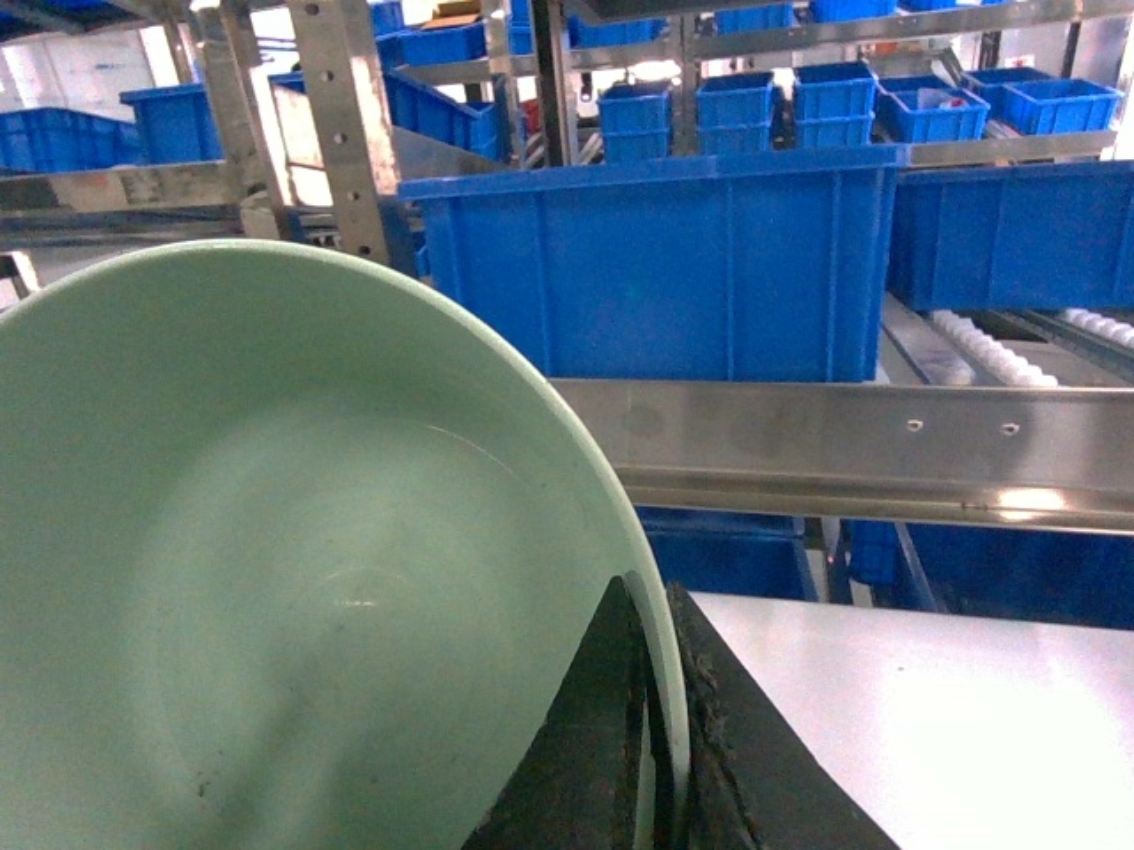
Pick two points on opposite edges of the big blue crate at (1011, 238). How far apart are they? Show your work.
Physical size ≈ 16.5 cm
Edges: (1011, 169), (1011, 309)
Size in the image = 309 - 169 = 140 px
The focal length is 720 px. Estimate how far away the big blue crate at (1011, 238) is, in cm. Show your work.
Distance from the camera = focal length × physical size / size in the image = 720 × 16.5 / 140 = 84.9 cm
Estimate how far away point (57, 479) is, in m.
0.111
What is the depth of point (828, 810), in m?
0.062
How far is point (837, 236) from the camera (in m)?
0.463
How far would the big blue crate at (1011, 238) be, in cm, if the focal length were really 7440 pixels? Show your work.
Distance from the camera = focal length × physical size / size in the image = 7440 × 16.5 / 140 = 876.9 cm
